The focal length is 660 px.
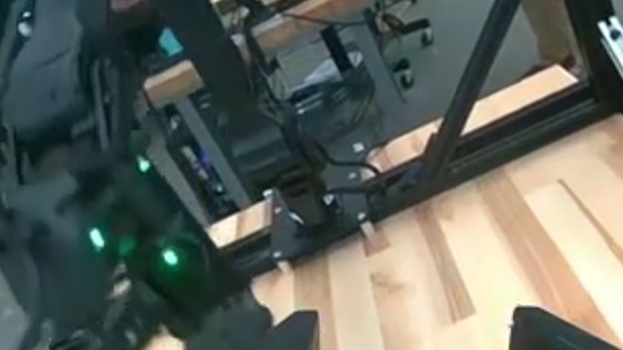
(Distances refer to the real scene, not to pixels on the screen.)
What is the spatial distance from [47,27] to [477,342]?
0.399 m

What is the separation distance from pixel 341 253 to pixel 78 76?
0.403 m

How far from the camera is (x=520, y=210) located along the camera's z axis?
0.658 meters

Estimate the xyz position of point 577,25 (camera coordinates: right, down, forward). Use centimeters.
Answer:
(28.2, -15.8, 69.0)

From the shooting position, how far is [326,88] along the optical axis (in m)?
3.267

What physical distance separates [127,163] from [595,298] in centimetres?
37.0

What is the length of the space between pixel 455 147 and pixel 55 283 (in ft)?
1.674

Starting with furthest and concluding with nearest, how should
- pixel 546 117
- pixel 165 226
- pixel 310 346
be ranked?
pixel 546 117 > pixel 165 226 > pixel 310 346

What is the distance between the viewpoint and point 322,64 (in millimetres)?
3338

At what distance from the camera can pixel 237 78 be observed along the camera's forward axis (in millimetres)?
670

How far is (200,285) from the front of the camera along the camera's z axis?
1.468 ft

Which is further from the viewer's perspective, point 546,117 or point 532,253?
point 546,117

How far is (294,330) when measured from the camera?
94 mm

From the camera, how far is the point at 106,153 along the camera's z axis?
41.8cm

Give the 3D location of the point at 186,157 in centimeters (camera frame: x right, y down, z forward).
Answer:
(-49.7, -6.5, 271.0)

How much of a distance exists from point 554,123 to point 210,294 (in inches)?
18.60

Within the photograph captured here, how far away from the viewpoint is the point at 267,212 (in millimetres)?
878

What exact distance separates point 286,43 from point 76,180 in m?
1.696

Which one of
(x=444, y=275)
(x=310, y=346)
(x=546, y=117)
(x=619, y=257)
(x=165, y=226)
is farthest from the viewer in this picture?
(x=546, y=117)

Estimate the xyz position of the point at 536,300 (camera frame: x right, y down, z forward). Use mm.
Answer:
(191, 106, 540)

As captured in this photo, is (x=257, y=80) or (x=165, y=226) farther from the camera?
(x=257, y=80)

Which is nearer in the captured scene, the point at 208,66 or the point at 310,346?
the point at 310,346

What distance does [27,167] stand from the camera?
0.414 metres
